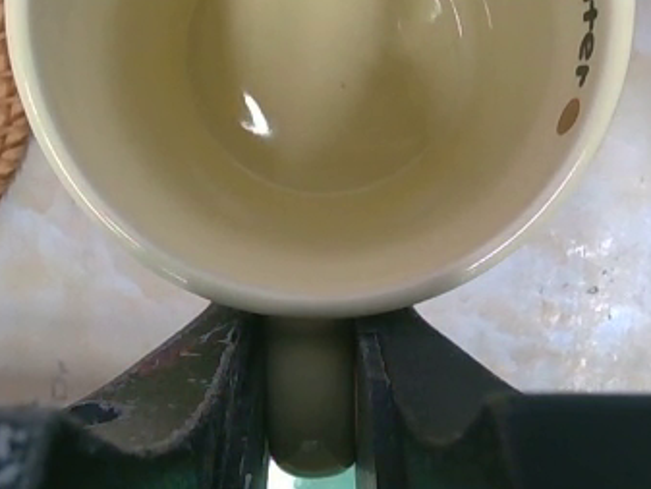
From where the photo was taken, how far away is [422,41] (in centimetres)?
13.4

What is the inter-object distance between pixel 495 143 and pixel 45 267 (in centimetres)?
14.0

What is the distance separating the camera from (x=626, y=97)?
19.6 centimetres

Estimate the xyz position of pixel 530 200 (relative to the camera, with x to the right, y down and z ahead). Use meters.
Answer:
(0.027, -0.006, 0.099)

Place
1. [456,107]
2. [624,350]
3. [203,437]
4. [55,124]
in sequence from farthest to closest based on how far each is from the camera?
1. [624,350]
2. [456,107]
3. [55,124]
4. [203,437]

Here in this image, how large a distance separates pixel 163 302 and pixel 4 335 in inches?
1.79

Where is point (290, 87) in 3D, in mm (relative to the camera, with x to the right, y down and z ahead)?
(-6, -29, 138)

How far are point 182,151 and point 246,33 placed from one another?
0.085 ft

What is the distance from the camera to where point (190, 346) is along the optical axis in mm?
102

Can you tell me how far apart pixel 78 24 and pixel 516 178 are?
6.8 centimetres

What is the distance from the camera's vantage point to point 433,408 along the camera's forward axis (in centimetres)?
8.1

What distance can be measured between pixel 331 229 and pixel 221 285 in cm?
2.7

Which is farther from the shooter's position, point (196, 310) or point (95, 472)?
point (196, 310)

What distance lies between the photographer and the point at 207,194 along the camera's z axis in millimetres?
125

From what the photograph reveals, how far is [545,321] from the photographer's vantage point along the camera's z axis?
203mm

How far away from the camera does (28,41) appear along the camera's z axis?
9.9 centimetres

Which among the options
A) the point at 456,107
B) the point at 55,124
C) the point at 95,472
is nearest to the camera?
the point at 95,472

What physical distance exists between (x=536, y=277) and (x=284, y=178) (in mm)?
92

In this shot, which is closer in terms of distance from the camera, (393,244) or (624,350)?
(393,244)

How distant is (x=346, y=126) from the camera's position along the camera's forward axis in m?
0.138

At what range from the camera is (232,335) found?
4.15 inches

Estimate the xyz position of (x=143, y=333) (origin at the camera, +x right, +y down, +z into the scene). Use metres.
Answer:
(-0.049, 0.024, 0.210)
